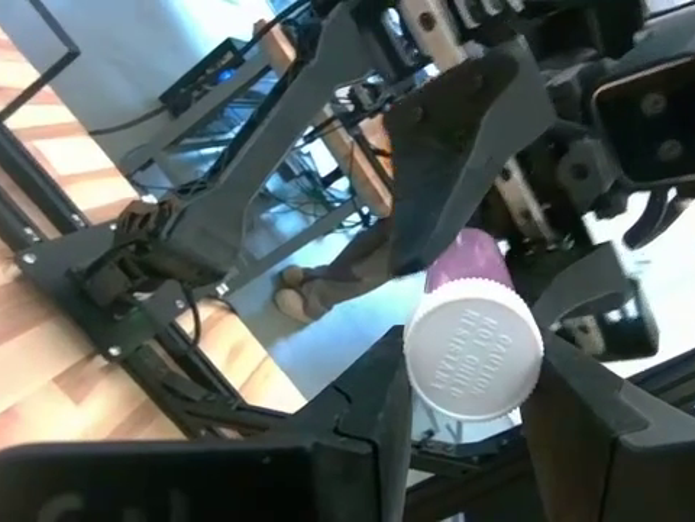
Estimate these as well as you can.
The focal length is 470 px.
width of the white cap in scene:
25 mm
